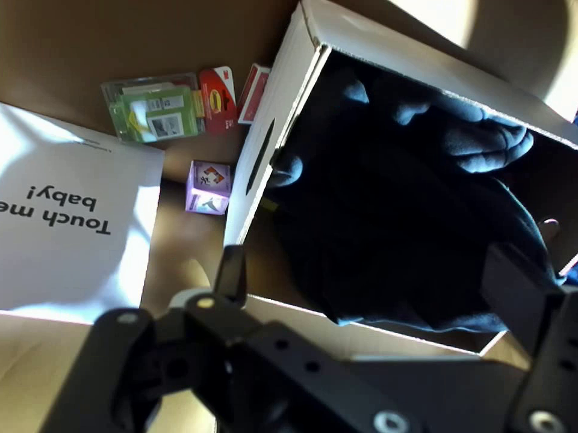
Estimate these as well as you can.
Operator: Which lies at the greater depth: the green package at (162, 115) or point (567, 138)?
Robot: The green package at (162, 115)
Operator: Estimate the real-world distance between point (567, 138) and the green package at (162, 115).
Robot: 49.7 centimetres
Operator: Which is nearer in depth, point (145, 320) or point (78, 278)?
Robot: Point (145, 320)
Operator: Tell me how far into the scene point (170, 77) sits, measured from the camera.
Robot: 60.8 centimetres
Operator: Camera-to-point (176, 121) range?
Robot: 63.3 centimetres
Operator: Figure out the depth difference between point (186, 154) and the closer point (85, 186)
Robot: 11.6 centimetres
